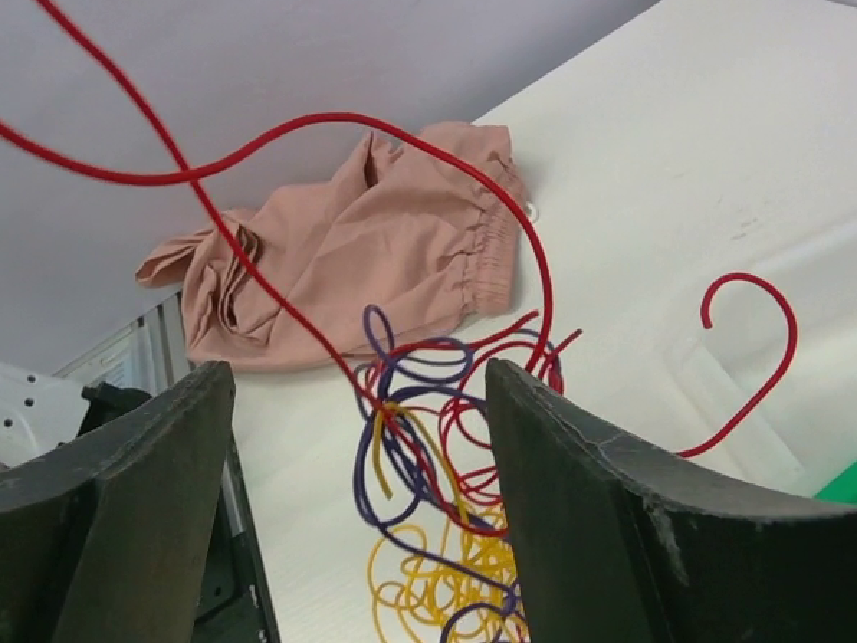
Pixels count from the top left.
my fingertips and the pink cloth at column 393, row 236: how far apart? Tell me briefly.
It's 424 millimeters.
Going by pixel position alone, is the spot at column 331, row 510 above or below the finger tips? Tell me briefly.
In the image, the spot at column 331, row 510 is below the finger tips.
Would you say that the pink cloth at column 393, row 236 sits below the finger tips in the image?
No.
